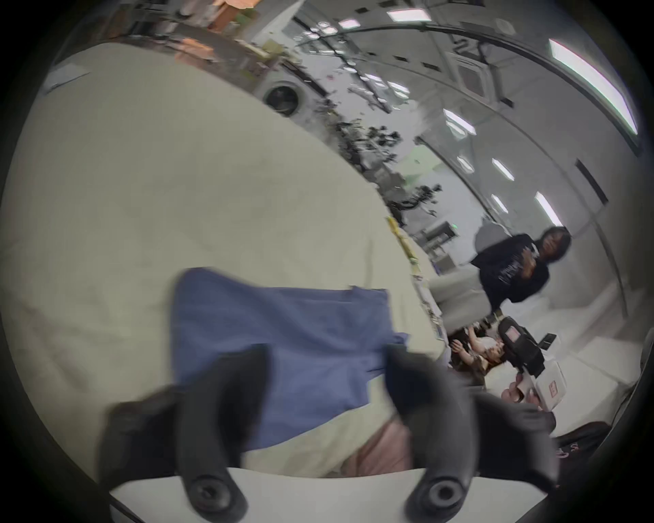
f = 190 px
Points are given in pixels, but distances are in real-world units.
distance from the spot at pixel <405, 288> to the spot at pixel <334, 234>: 37.8cm.
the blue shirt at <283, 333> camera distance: 21.9cm.
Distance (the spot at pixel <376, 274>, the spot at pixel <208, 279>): 43.1cm.
